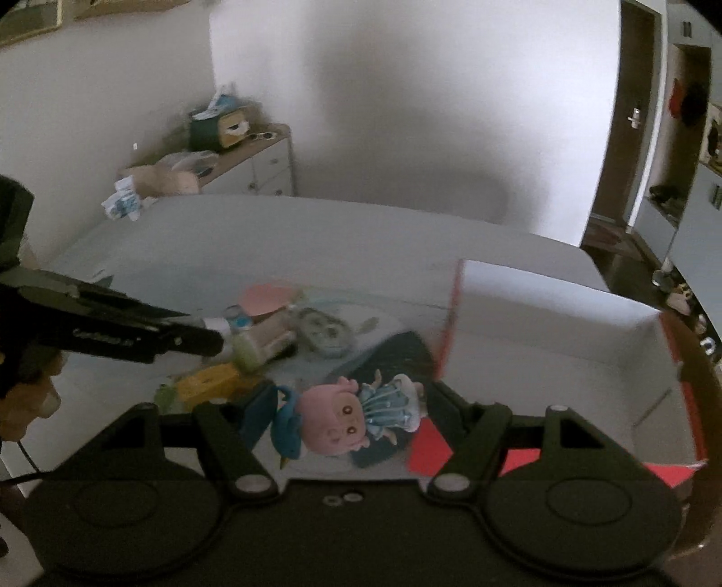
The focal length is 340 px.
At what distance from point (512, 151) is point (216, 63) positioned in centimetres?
123.0

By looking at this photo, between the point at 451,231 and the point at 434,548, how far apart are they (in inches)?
23.80

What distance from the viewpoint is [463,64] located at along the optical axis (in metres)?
0.883

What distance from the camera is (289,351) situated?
390 mm

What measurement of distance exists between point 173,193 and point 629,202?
314.1 cm

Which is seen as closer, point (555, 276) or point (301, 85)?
point (555, 276)

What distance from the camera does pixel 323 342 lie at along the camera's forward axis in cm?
38.0

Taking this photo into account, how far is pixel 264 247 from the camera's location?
563 mm

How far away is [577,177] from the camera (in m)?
1.008

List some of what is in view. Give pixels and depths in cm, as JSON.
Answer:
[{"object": "small pink-haired doll", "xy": [356, 417], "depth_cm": 12.8}, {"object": "open red box", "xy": [564, 343], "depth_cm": 35.7}]

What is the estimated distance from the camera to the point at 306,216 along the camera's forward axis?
64.8 centimetres

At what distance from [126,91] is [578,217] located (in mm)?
1674

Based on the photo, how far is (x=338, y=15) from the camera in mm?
851

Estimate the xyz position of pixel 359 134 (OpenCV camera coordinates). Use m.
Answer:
(0.003, -0.629, 1.151)

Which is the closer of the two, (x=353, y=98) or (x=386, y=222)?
(x=386, y=222)

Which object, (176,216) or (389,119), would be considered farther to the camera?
(389,119)

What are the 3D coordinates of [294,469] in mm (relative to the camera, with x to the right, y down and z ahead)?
(-61, 157, 282)

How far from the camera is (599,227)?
85.38 inches
